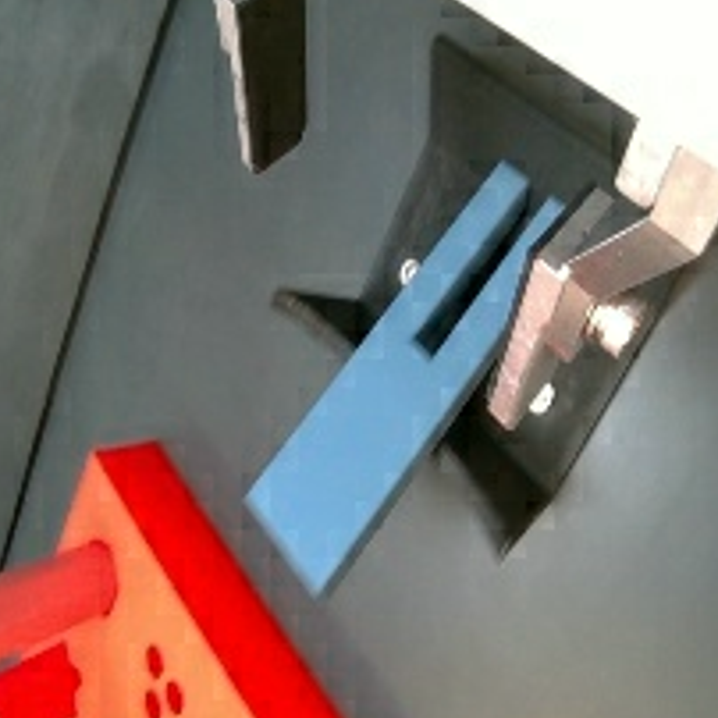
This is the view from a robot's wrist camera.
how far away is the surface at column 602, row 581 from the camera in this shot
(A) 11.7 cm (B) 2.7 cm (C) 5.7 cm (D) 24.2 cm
(D) 24.2 cm
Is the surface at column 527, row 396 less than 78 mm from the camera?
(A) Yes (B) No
(B) No
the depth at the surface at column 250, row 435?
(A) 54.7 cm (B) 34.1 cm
(B) 34.1 cm
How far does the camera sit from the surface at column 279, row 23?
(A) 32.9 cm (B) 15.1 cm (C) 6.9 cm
(B) 15.1 cm
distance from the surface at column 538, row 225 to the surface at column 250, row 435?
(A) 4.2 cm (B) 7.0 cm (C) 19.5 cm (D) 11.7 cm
(C) 19.5 cm
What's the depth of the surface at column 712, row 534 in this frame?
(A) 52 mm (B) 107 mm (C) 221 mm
(C) 221 mm
